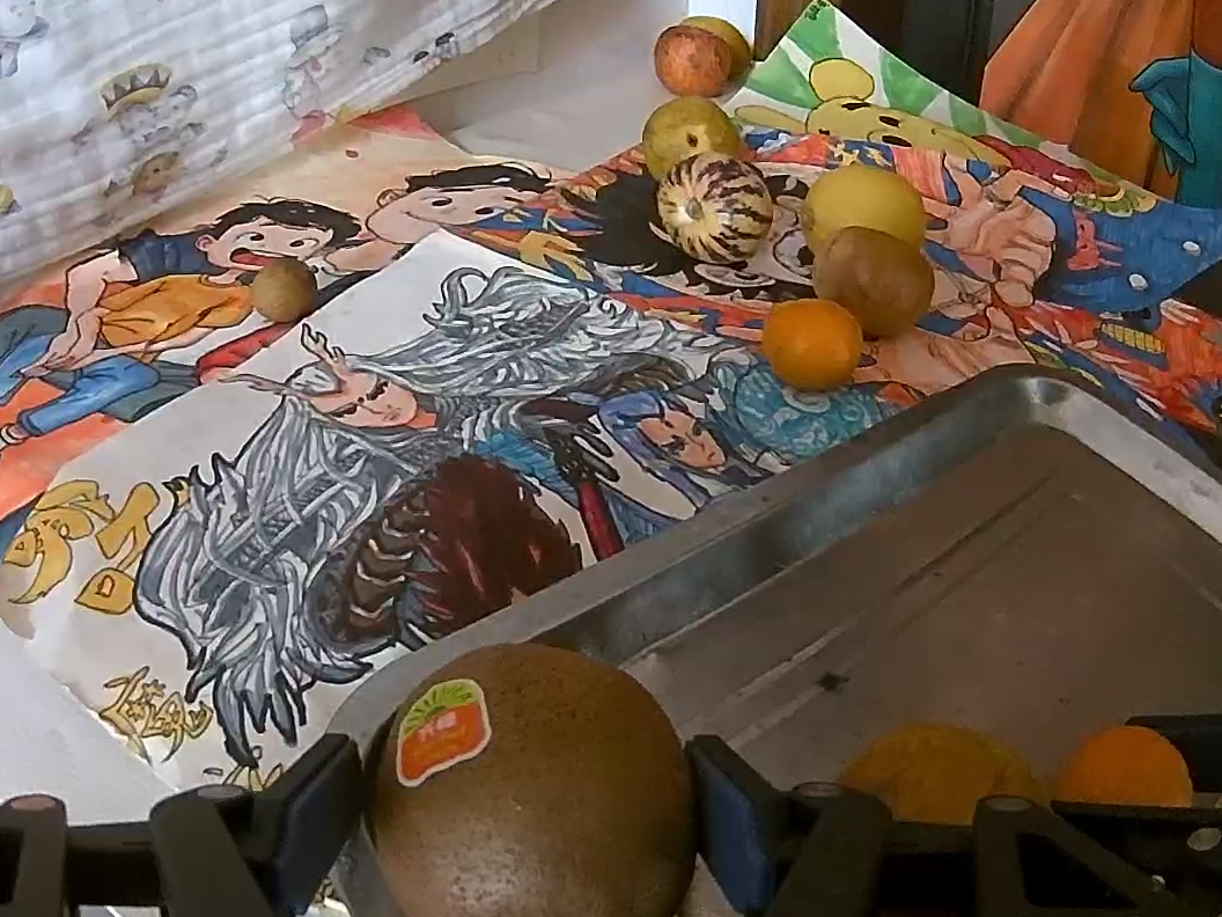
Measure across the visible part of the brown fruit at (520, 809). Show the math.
True size: about 4.8 cm
Edge pixels: (370, 809), (693, 809)
Size in pixels = 693 - 370 = 323 px
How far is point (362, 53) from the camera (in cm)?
41.4
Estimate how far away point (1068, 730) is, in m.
0.18
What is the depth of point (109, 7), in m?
0.28
